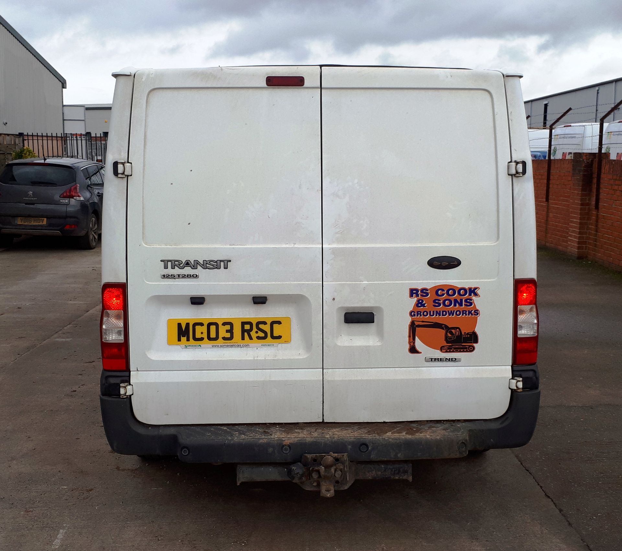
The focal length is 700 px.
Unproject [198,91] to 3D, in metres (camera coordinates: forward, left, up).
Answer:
(3.26, 0.52, 0.85)

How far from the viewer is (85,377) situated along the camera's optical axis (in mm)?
6223

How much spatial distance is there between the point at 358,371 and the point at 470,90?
1.43 meters

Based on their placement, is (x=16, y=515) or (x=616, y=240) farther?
(x=616, y=240)

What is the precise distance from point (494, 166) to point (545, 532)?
190 centimetres

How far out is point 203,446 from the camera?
3.31 metres

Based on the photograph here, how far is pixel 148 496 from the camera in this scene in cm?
408

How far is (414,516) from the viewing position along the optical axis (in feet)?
12.5

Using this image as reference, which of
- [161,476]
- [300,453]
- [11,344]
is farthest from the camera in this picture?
[11,344]

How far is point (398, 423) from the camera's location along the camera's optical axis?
11.3ft

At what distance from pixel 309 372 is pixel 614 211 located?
30.2 ft

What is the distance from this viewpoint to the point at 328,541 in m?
3.56

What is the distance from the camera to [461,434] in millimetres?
3379

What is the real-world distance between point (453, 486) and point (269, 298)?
1.75m

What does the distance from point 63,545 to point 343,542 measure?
1.41 meters

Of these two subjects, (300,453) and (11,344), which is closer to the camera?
(300,453)

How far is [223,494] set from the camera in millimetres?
4090

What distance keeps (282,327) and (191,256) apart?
1.81 ft

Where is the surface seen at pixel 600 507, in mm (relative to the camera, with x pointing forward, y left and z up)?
(3895, -1603, -1283)

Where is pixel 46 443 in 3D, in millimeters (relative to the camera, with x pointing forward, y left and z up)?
(4832, 1818, -1150)

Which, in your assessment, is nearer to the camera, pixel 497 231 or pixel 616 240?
pixel 497 231

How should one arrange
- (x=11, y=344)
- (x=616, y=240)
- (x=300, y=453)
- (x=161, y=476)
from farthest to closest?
(x=616, y=240) > (x=11, y=344) > (x=161, y=476) > (x=300, y=453)

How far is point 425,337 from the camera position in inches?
134
